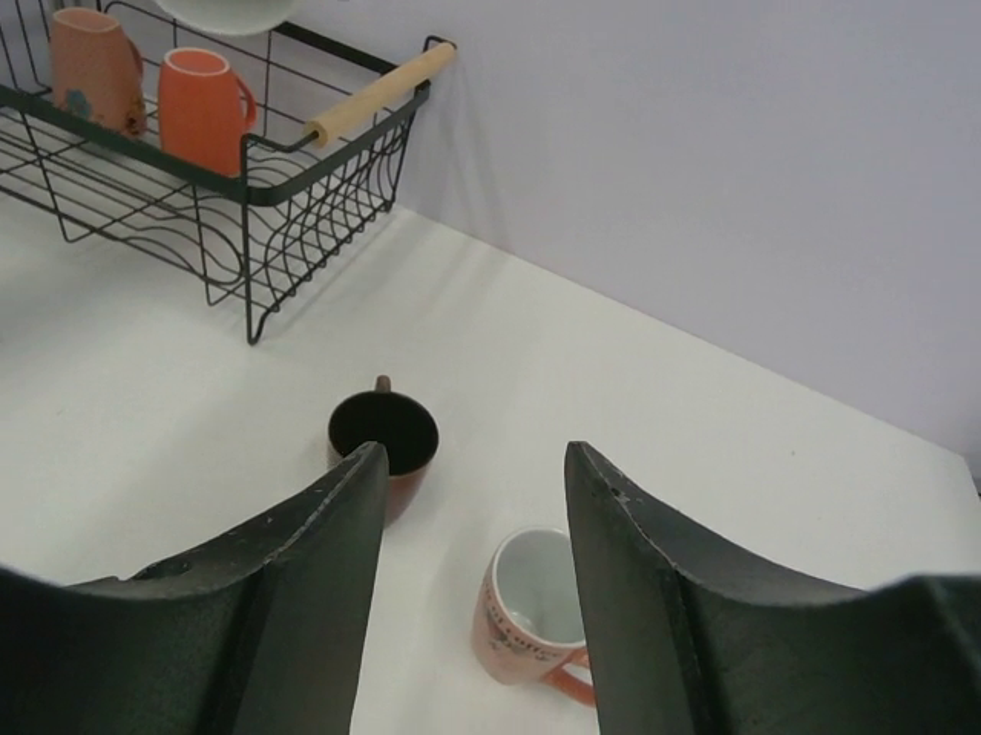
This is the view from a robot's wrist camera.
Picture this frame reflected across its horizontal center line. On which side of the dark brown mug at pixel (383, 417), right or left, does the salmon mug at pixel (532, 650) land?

right

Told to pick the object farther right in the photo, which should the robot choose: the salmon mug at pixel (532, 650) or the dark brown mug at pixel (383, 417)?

the salmon mug

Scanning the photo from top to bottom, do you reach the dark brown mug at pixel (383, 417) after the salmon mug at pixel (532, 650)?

no

